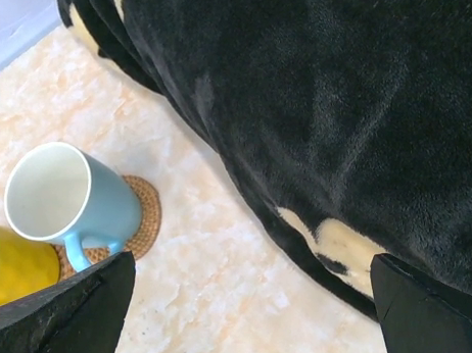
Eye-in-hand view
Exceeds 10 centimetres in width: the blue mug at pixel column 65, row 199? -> No
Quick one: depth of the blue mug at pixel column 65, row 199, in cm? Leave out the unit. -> 38.1
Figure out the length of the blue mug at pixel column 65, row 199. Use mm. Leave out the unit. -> 112
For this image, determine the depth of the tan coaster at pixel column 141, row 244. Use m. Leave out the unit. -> 0.405
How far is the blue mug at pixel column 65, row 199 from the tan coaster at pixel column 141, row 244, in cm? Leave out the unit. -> 8.3
